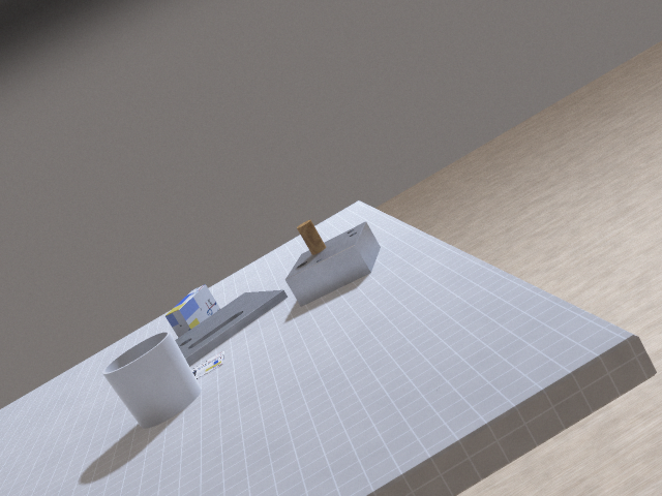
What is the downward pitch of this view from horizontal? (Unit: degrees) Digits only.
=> 11
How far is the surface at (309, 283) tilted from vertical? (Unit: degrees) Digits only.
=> 0
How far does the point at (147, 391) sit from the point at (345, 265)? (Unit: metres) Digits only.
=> 0.266
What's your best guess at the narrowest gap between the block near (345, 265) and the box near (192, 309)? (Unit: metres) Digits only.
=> 0.194
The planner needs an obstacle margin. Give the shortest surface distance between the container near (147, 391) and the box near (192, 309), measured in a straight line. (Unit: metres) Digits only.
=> 0.236
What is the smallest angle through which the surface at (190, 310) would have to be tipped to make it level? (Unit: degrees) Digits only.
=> 90
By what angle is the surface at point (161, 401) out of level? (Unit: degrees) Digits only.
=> 87
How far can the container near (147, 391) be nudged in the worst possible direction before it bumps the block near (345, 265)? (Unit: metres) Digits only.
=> 0.156
